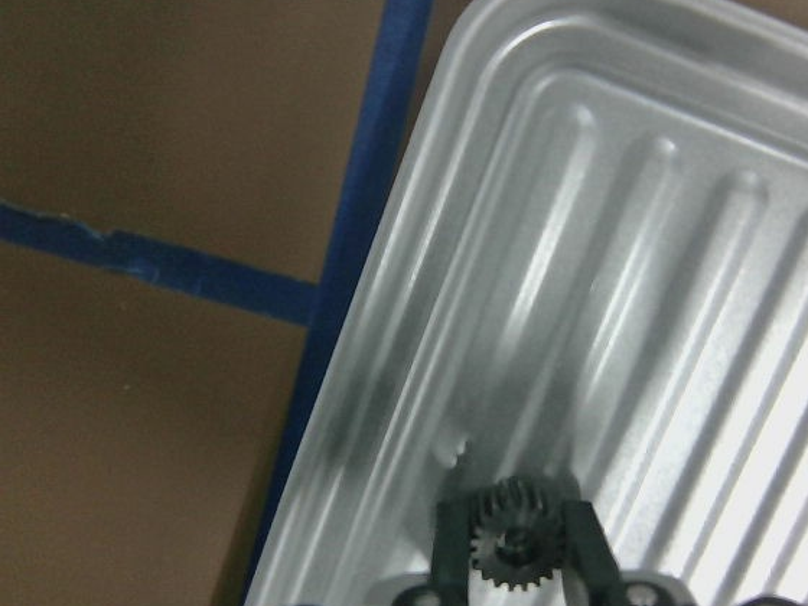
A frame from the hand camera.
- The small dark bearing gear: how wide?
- 0.8 inches.
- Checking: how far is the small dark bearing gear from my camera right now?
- 5.8 inches.
